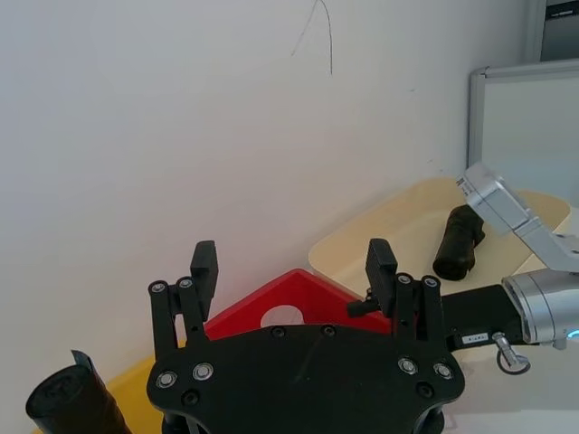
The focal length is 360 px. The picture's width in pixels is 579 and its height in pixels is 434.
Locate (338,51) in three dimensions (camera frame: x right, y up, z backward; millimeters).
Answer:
(78, 273, -572)

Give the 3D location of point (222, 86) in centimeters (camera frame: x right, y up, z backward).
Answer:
(-9.0, 17.8, -46.9)

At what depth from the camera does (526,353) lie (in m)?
0.405

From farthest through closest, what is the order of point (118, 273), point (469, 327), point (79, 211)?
point (118, 273)
point (79, 211)
point (469, 327)

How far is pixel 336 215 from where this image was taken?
0.659 meters

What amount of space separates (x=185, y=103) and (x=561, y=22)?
91.8 centimetres

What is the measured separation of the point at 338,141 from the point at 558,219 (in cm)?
34.5

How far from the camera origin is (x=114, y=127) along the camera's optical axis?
0.404 metres

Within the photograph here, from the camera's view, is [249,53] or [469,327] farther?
[249,53]

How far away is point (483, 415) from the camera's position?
0.354 m

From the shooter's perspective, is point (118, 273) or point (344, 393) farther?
point (118, 273)

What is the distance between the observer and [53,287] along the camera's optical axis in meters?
0.408

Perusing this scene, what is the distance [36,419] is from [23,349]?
0.194m

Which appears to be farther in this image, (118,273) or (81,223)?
(118,273)

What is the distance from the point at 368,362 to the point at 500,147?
0.889 m

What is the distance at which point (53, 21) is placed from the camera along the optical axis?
0.348 m

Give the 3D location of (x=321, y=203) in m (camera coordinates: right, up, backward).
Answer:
(0.055, 0.030, -0.630)

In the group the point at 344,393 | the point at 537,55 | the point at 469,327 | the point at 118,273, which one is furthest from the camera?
the point at 537,55

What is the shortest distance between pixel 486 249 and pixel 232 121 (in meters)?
0.449

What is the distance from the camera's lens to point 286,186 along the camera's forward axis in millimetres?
575

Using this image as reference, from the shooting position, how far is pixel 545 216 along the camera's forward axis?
518 millimetres

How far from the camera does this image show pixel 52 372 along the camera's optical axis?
43.2 cm

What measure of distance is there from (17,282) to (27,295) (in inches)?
0.73
